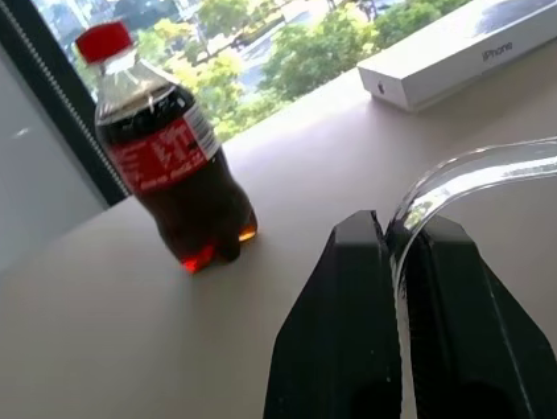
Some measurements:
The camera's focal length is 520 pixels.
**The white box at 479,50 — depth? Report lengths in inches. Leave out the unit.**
15.3

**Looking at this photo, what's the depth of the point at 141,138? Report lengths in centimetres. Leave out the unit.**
28.0

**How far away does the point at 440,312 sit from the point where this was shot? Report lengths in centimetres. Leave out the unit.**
6.5

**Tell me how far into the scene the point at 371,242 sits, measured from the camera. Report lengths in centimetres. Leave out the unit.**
7.9

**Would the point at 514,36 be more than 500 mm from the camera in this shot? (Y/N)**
N.

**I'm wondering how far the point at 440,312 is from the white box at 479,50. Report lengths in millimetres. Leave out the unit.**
379

